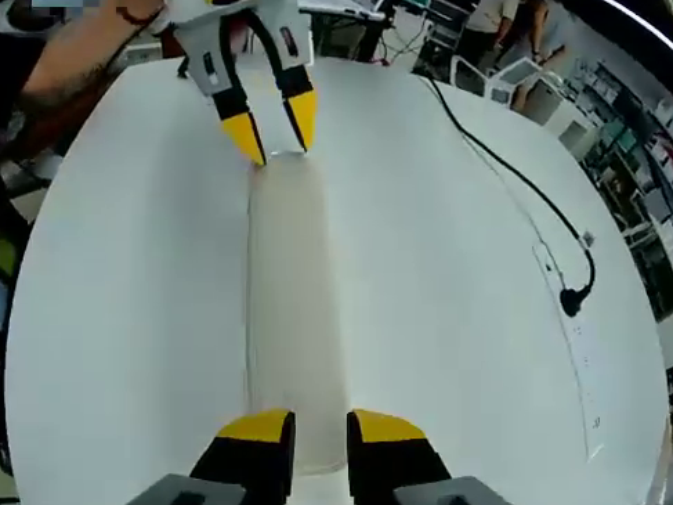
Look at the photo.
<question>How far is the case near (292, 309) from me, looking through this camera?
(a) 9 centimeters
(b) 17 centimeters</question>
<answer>(b) 17 centimeters</answer>
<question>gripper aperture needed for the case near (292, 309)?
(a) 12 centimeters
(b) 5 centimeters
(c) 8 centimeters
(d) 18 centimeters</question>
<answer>(b) 5 centimeters</answer>
